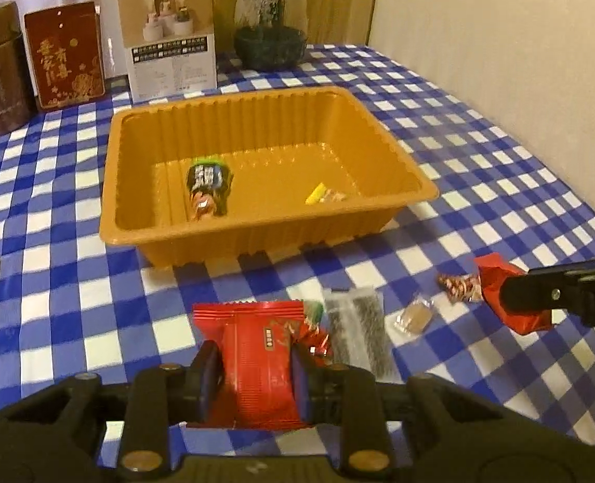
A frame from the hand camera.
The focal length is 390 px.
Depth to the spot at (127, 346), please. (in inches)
The spot at (127, 346) sits about 10.1 inches away.
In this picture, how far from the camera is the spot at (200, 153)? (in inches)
Looks like 16.7 inches.
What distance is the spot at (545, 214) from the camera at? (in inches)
I'd say 16.9 inches.
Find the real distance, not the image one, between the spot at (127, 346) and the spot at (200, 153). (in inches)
That's roughly 9.7 inches.
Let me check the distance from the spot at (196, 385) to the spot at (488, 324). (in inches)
Approximately 11.2 inches.
